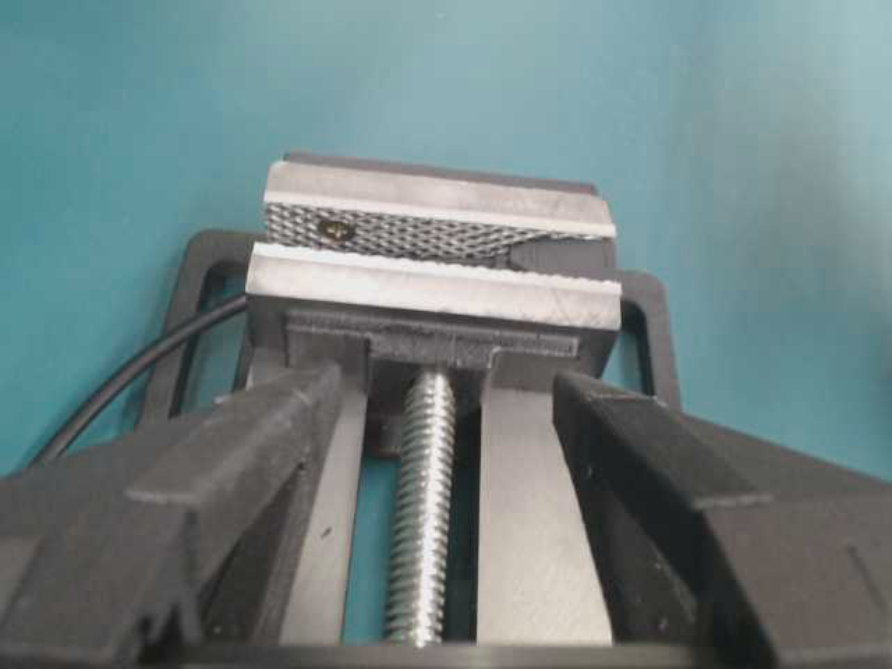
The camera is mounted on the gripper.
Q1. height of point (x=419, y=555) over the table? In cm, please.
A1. Its height is 4.9 cm.

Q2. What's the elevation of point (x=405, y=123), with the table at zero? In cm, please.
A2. It's 0.0 cm up.

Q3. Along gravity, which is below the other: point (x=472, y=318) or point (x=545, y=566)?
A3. It's point (x=545, y=566).

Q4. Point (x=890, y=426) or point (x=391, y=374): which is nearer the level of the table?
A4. Point (x=890, y=426) is lower.

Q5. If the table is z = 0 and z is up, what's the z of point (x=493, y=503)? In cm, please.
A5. Its height is 3.2 cm.

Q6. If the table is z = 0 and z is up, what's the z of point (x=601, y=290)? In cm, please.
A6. It's 5.8 cm up.

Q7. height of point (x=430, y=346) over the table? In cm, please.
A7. Its height is 5.1 cm.

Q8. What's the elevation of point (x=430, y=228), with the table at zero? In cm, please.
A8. Its height is 5.4 cm.

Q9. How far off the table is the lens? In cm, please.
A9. It's 25.3 cm up.

